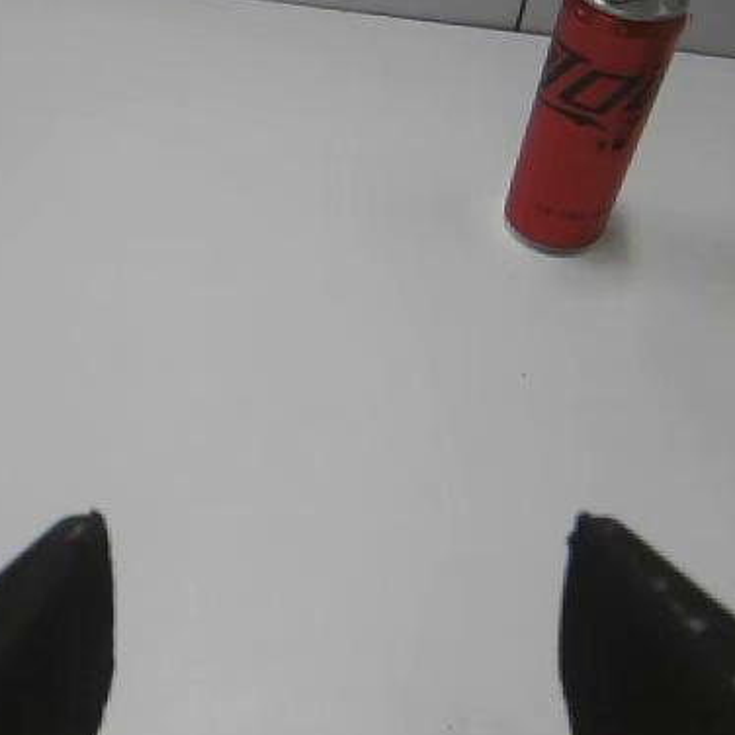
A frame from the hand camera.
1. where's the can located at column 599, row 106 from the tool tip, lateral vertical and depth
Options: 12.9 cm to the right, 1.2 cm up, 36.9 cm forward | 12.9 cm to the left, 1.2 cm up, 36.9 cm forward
12.9 cm to the right, 1.2 cm up, 36.9 cm forward
